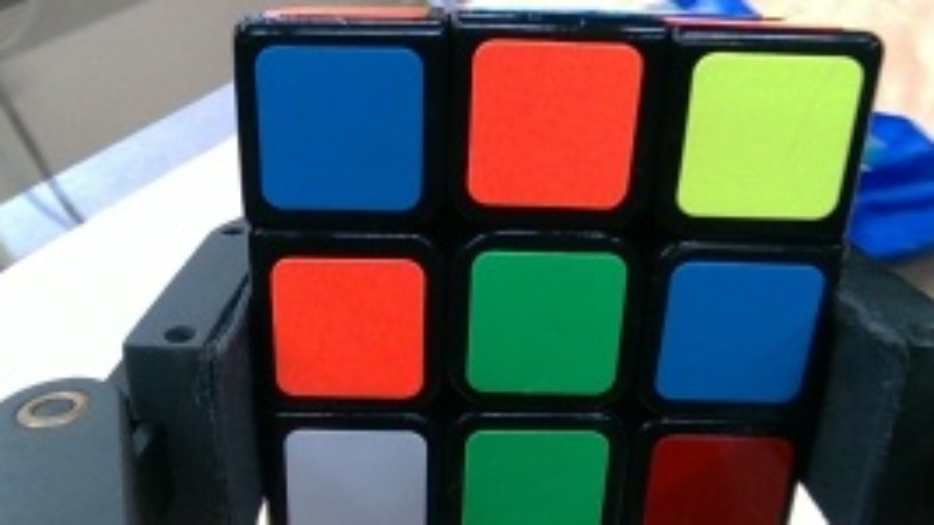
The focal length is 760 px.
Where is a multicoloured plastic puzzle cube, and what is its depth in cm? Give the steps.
Position in the image: (547, 187)
Endpoints: (252, 280), (833, 290)
Apparent size = sqrt((833 - 252)^2 + (290 - 280)^2) = 581 px
Actual size: about 6.3 cm
Depth = focal length * actual size / apparent size = 760 * 6.3 / 581 = 8.2 cm
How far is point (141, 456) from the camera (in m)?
0.07
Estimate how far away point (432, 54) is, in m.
0.08
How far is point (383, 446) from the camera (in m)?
0.09
